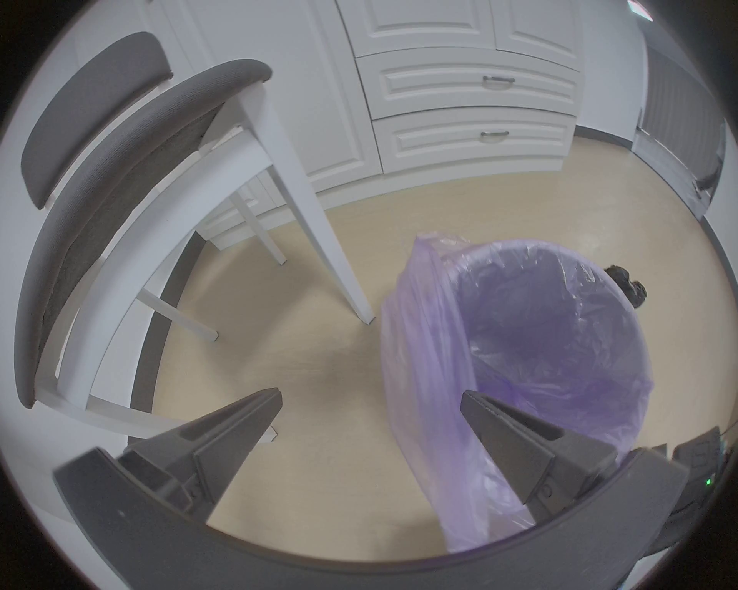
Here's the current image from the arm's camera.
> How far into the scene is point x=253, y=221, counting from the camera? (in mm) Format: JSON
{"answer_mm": 467}
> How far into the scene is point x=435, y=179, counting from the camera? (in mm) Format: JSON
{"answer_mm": 645}
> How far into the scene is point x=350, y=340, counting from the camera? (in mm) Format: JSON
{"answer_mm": 421}
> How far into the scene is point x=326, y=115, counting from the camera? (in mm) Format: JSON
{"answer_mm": 426}
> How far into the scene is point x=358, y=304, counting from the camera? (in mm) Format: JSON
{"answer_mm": 357}
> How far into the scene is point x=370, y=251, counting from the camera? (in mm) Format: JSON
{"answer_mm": 545}
